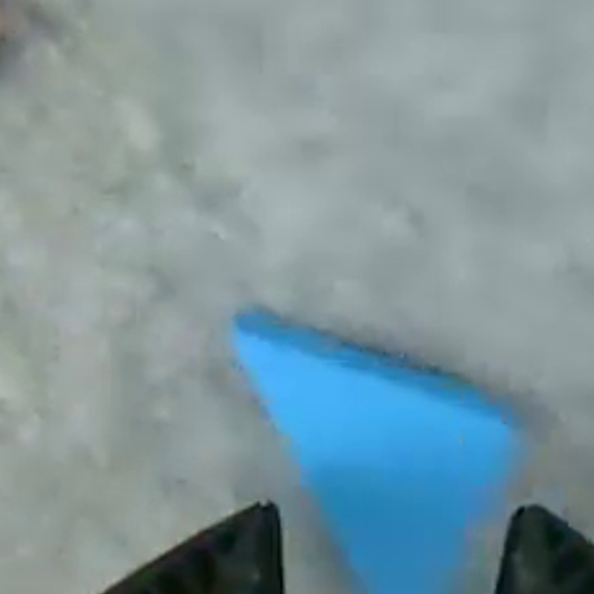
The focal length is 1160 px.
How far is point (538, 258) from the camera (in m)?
0.138
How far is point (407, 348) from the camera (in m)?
0.140
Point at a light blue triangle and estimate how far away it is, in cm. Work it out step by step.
Position in the image: (389, 459)
Endpoints: (309, 492), (490, 393)
Size in pixels = sqrt((490 - 309)^2 + (492 - 393)^2) = 206 px
Real size: about 2.5 cm
Depth = focal length * real size / size in pixels = 1160 * 2.5 / 206 = 14.1 cm
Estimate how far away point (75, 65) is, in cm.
12.2
